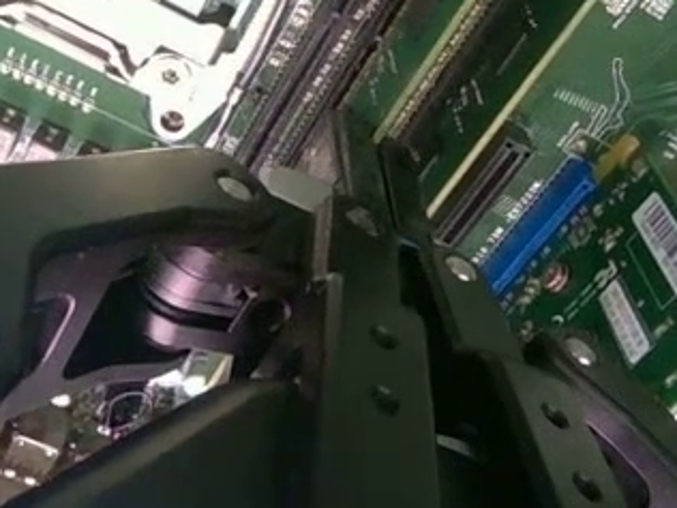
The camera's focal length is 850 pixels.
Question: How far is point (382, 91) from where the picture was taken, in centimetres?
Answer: I'd estimate 16.9 cm.

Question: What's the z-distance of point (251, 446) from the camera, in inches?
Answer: Maybe 3.3 in.

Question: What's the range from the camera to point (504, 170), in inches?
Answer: It's about 7.4 in away.

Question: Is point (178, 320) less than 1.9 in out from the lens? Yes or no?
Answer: No.

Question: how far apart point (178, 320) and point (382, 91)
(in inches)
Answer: 2.9 in

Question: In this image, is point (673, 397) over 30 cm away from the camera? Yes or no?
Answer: No.

